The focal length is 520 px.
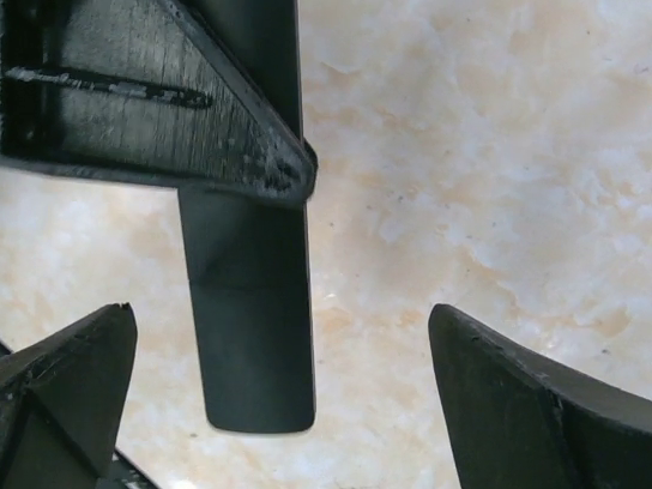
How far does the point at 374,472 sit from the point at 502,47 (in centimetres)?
27.1

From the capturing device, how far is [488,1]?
0.31 m

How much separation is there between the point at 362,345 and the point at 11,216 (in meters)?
0.28

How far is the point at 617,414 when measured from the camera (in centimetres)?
7.6

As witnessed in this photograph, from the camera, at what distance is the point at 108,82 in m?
0.12

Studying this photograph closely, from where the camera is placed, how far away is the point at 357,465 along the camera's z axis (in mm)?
335

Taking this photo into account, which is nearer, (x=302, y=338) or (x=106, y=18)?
(x=106, y=18)

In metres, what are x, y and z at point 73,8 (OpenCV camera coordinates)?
(-0.061, -0.057, 0.120)

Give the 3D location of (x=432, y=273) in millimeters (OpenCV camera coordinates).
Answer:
(64, 18, 320)

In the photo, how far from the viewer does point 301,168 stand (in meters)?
0.14

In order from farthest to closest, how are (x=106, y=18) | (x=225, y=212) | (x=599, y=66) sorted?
(x=599, y=66) → (x=225, y=212) → (x=106, y=18)

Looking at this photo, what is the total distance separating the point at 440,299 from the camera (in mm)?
320

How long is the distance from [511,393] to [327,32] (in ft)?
0.92

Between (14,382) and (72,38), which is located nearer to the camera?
(14,382)

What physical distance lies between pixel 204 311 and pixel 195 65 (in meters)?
0.08

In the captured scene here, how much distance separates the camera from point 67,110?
5.07 inches

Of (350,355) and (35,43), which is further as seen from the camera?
(350,355)

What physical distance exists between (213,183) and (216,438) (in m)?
0.27

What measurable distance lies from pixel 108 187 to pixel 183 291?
0.09 meters

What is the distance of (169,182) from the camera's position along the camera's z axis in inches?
5.31

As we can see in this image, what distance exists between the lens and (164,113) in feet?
0.43

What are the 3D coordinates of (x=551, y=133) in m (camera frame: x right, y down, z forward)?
(0.129, -0.063, 0.304)

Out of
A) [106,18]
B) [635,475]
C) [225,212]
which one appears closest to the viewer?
[635,475]
